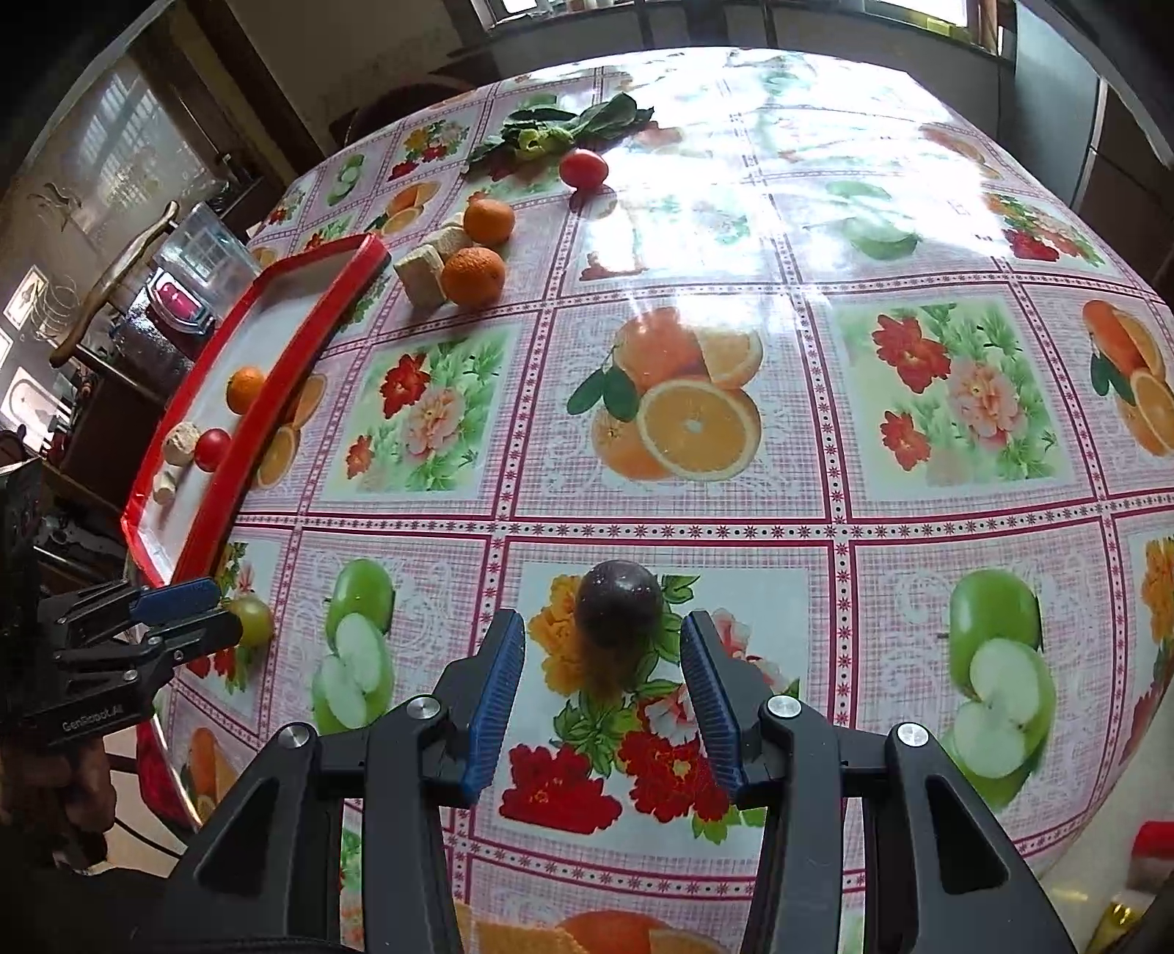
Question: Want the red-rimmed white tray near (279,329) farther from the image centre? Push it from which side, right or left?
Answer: right

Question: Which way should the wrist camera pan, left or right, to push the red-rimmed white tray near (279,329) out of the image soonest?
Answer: right

